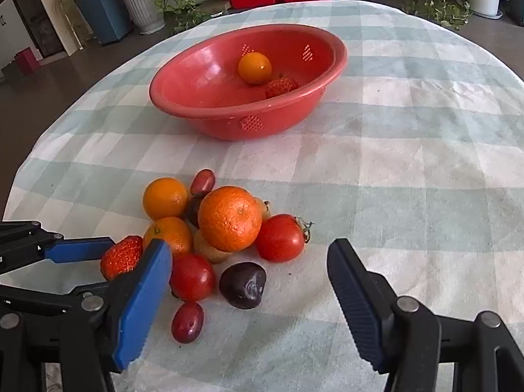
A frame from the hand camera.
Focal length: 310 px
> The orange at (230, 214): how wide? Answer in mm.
approximately 38 mm
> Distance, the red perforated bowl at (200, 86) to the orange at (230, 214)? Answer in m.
approximately 0.217 m
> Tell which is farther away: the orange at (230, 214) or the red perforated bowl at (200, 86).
the red perforated bowl
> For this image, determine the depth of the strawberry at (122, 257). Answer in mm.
approximately 194 mm
